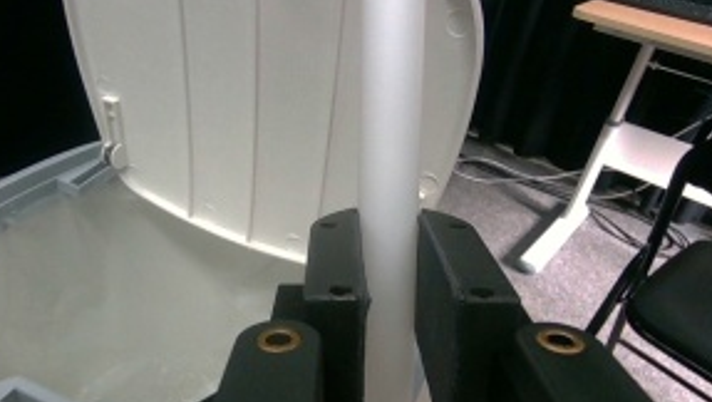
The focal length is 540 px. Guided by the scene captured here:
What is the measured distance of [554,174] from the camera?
214.4 cm

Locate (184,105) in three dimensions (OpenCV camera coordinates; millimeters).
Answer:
(-73, -41, 229)

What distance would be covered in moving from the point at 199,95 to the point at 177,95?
0.038 feet

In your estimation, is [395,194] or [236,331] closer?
[395,194]

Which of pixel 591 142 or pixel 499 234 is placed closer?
pixel 499 234

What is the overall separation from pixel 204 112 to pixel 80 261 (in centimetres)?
11.0

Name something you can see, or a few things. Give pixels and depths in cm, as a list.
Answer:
- rod [390,122]: 10.2 cm
- lid [231,85]: 21.7 cm

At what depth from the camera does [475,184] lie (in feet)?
6.732

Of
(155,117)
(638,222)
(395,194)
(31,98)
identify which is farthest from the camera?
(638,222)

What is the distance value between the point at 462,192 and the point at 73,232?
5.955 ft

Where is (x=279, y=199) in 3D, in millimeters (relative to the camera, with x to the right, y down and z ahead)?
(-34, 0, 237)

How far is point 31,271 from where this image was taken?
239 mm

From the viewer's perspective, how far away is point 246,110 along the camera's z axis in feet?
0.723

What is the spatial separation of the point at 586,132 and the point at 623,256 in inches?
20.42

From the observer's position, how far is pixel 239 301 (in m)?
0.315

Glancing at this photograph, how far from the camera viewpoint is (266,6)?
0.635ft

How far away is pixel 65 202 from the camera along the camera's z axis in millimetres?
244

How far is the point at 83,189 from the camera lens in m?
0.238
